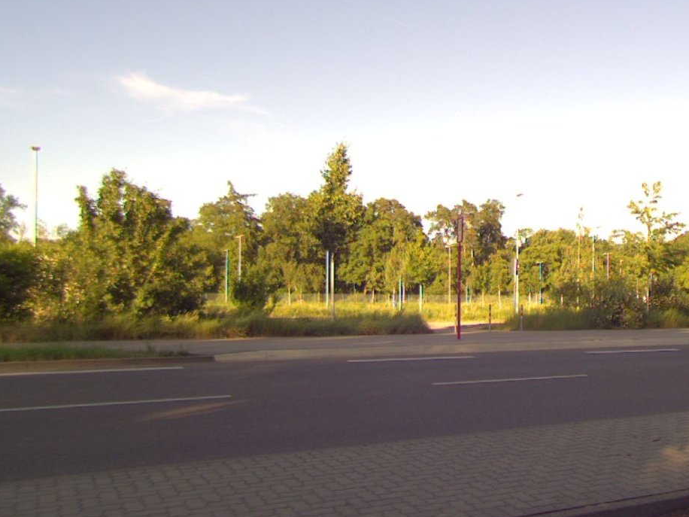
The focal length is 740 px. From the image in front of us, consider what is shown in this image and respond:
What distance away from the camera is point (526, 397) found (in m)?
8.78

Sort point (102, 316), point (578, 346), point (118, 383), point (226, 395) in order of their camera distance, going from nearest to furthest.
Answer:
point (226, 395) → point (118, 383) → point (578, 346) → point (102, 316)

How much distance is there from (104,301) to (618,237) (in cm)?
2088

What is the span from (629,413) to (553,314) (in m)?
21.7

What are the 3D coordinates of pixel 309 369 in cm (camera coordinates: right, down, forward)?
(-50, 163, 1153)

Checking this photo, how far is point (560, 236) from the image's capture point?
54448 millimetres

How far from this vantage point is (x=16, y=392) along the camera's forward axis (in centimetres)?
942

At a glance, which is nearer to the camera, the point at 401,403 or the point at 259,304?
the point at 401,403

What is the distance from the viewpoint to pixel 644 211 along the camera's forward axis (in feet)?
99.8

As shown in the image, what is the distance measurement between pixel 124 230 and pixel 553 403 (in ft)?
57.0

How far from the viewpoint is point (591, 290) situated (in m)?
31.3

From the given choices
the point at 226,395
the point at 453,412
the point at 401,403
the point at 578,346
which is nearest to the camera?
the point at 453,412

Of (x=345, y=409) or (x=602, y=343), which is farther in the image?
(x=602, y=343)

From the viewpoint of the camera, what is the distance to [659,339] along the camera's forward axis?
17279 millimetres

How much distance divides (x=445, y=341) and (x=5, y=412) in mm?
10007

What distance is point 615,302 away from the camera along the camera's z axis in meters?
28.8

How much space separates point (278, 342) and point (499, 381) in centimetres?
596

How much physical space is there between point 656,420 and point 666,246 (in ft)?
89.9

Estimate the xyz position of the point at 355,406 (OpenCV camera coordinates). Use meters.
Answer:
(0.14, 1.59, 8.33)

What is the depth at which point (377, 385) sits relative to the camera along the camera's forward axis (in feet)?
32.4

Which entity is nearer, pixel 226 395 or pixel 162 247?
pixel 226 395

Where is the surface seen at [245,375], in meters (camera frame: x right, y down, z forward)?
(-1.35, 1.59, 10.79)

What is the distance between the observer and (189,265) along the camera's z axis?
77.2 ft
